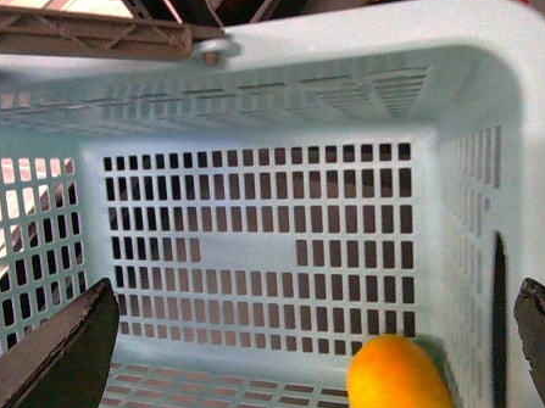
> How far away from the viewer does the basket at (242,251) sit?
0.422 m.
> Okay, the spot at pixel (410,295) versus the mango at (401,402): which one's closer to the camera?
The mango at (401,402).
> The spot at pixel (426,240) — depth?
0.371 m.
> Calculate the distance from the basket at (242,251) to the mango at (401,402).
0.179 m.
